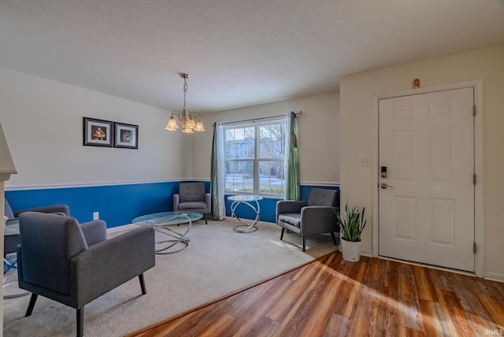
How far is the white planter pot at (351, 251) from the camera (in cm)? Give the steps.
Edges: (350, 241), (350, 262)
True size ≈ 25.6 cm
Apparent size = 262 − 241 = 21 px
Focal length ≈ 230 px
Distance from the camera = focal length × true size ÷ apparent size = 230 × 25.6 ÷ 21 = 280.4 cm
